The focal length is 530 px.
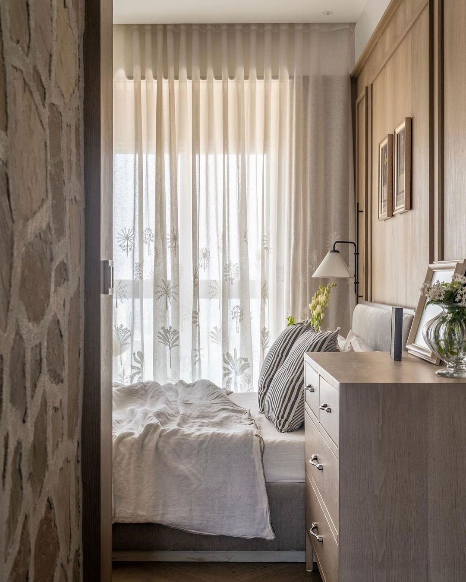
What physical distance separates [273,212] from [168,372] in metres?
1.45

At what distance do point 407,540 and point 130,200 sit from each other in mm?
3239

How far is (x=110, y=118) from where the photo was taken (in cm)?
152

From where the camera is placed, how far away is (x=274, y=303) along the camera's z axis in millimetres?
4059

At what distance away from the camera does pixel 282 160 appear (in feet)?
13.3

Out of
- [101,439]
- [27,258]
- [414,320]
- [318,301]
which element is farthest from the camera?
[318,301]

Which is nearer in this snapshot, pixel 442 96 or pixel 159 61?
pixel 442 96

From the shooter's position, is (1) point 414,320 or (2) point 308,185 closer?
(1) point 414,320

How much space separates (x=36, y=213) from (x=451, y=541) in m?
1.29

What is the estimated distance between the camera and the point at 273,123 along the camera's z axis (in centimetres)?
408

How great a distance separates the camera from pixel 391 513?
1.42m

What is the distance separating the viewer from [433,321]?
1607 millimetres

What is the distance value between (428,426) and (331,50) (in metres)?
3.40

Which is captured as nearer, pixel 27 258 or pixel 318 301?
pixel 27 258

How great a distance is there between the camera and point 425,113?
242 centimetres

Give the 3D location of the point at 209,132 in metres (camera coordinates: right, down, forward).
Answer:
(-0.18, -1.20, 4.06)

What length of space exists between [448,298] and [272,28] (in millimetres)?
3223

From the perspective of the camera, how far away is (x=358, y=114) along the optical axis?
156 inches

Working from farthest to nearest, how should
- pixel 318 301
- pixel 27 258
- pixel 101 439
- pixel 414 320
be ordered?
pixel 318 301
pixel 414 320
pixel 101 439
pixel 27 258

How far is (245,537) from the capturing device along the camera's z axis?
212 centimetres

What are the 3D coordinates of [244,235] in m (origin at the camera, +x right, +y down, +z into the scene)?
(0.08, -0.42, 4.04)

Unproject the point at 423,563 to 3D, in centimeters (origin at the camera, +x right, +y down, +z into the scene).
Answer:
(50, 71, 140)

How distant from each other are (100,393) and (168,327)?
2675 millimetres
